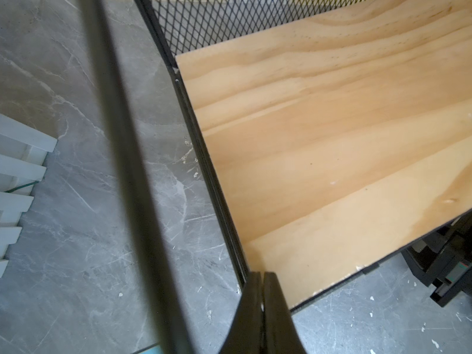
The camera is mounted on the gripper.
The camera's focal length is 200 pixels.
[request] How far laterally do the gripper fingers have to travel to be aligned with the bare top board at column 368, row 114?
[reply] 70 millimetres to the right
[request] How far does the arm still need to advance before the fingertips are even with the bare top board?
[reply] 65 millimetres
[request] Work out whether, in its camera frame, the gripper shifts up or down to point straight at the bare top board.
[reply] Up
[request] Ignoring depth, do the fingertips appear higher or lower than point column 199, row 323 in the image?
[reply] Higher
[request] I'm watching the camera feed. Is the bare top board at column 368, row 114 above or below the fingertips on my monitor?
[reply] Above
